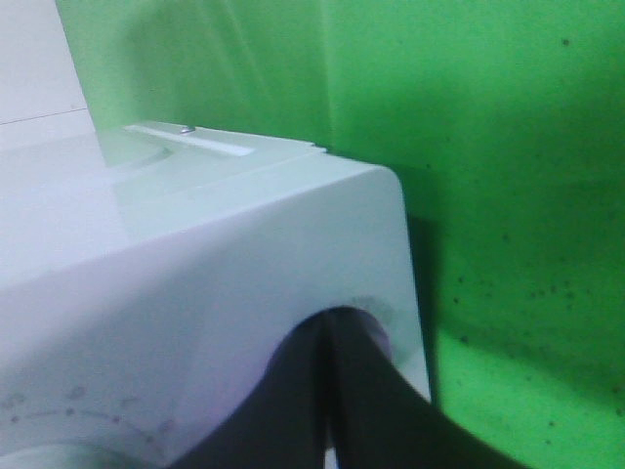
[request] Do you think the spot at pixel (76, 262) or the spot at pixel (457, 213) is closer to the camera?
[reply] The spot at pixel (76, 262)
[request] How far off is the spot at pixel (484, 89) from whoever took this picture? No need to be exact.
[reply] Around 10 cm
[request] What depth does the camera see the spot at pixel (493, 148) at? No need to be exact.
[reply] Around 10 cm
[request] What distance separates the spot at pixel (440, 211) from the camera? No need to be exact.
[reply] Around 12 cm
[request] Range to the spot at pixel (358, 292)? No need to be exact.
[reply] Around 11 cm
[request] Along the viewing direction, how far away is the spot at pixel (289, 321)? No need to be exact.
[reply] Around 10 cm
